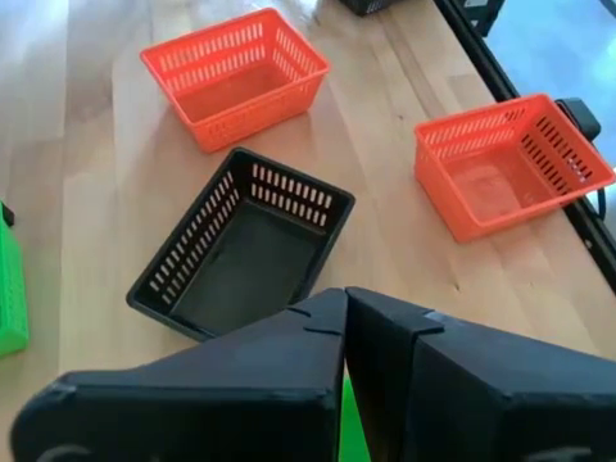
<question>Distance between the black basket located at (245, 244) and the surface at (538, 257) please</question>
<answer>I get 275 millimetres.</answer>
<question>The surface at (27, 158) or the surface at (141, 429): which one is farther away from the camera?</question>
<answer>The surface at (27, 158) is farther.</answer>
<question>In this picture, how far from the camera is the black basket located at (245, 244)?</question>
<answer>Around 367 millimetres.</answer>
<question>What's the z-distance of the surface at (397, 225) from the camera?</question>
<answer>That's 394 millimetres.</answer>
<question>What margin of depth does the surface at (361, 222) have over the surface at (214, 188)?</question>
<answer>Close to 52 millimetres.</answer>
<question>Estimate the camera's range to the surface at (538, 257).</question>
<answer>Approximately 393 millimetres.</answer>
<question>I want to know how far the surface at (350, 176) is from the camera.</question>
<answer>Roughly 416 millimetres from the viewpoint.</answer>
